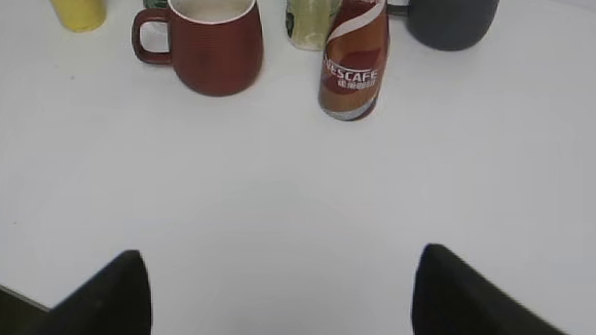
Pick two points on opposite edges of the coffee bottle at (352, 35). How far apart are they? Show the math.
Physical span ≈ 4.9 cm
Edge pixels: (330, 33), (388, 40)
Apparent span = √((388 - 330)² + (40 - 33)²) = 58 px
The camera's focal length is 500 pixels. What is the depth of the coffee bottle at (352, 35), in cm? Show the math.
Distance from the camera = focal length × physical span / apparent span = 500 × 4.9 / 58 = 42.2 cm
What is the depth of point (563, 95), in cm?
50.4
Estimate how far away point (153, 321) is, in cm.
36.1
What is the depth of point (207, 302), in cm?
36.9
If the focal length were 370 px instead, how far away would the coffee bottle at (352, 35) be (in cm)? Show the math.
Distance from the camera = focal length × physical span / apparent span = 370 × 4.9 / 58 = 31.3 cm
